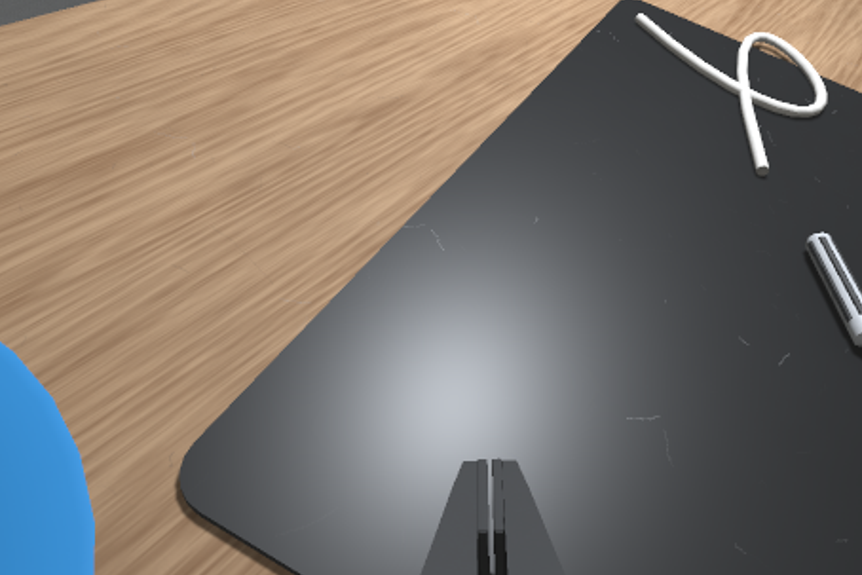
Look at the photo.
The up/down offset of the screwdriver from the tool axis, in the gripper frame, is 0.002 metres up.
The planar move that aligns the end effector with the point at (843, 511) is 0.109 metres right and 0.034 metres down.
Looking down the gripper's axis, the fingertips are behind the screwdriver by 0.097 metres.
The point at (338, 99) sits 0.199 metres from the gripper's fingertips.
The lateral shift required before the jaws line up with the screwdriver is 0.140 metres right.
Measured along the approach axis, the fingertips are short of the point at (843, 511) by 0.030 metres.
